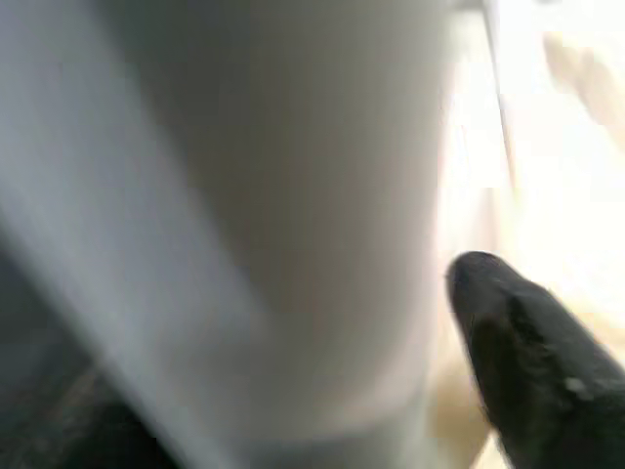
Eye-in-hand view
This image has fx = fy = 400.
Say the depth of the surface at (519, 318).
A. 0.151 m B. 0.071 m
B
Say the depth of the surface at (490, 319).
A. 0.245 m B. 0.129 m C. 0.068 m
C
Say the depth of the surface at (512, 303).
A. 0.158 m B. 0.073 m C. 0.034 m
B
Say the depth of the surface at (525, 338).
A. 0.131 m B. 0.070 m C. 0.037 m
B
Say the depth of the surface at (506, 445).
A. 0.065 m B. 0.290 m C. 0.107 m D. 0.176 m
A
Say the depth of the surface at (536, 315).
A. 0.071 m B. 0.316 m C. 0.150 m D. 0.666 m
A
